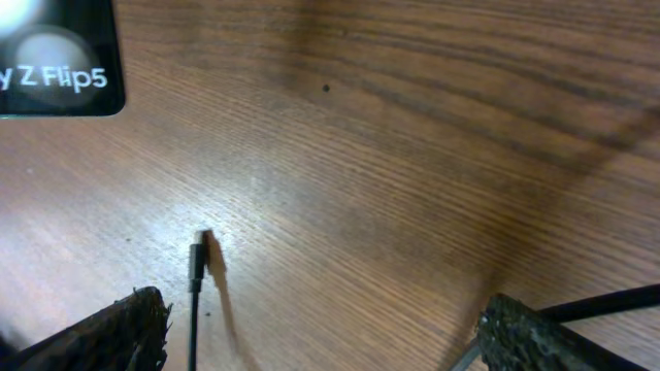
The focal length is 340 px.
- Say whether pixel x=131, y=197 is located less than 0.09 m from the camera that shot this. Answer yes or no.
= no
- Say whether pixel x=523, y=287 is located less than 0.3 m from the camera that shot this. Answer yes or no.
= yes
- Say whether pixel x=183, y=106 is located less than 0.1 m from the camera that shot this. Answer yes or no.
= no
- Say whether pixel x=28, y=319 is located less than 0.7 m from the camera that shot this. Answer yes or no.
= yes
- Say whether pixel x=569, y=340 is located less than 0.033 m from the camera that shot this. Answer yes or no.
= no
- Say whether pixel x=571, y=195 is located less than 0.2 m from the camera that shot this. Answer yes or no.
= yes
